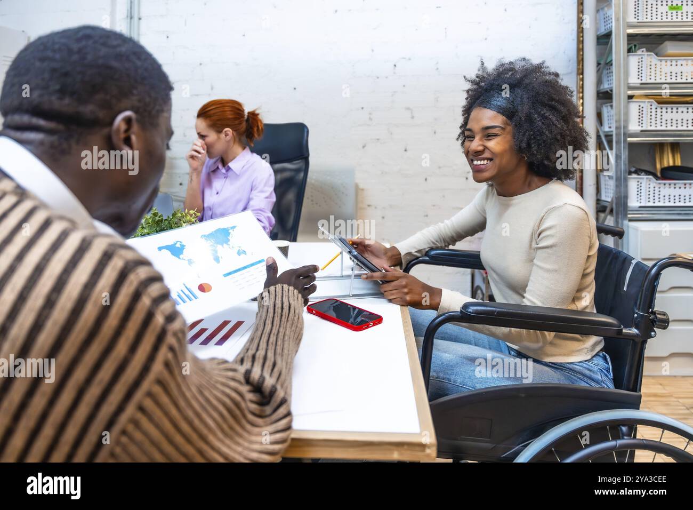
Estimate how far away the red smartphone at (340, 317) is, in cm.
114.9
